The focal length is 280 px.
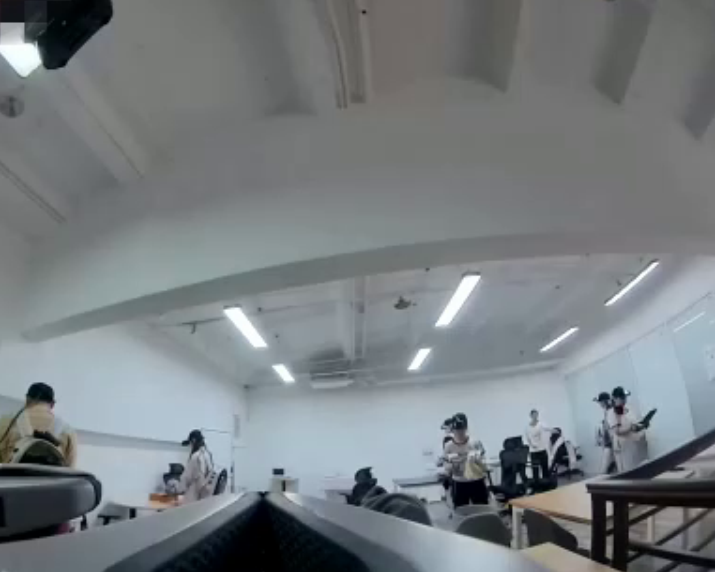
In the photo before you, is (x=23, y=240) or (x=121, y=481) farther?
(x=121, y=481)

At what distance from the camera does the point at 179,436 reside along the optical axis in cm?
370.6

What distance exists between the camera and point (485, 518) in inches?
69.10

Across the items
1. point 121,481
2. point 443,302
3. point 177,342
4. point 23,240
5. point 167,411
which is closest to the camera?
point 23,240

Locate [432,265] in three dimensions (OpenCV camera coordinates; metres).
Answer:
(0.427, -0.121, 1.712)

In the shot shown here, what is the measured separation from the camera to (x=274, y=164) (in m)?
1.893

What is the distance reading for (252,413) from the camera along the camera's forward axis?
6.300 meters

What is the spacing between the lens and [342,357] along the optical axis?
22.294 feet

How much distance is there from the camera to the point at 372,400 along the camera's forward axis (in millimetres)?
6683

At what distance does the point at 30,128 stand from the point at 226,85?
1671 mm

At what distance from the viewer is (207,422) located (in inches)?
186.44

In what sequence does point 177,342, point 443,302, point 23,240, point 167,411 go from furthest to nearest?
point 443,302, point 177,342, point 167,411, point 23,240

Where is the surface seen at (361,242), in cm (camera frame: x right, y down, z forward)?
(2.3, -22.4, 154.4)

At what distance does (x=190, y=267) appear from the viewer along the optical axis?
1499mm

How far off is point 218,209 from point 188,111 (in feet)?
3.429

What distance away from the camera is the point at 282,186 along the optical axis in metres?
1.780

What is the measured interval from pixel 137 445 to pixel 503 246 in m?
4.643

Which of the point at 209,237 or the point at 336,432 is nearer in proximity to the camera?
the point at 209,237

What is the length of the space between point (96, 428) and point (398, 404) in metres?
6.270

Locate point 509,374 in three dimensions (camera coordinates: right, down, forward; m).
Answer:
(3.976, 2.042, 7.151)

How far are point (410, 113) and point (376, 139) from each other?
0.427 m

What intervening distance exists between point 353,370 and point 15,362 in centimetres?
637.7

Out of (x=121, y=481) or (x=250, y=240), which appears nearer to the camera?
(x=250, y=240)
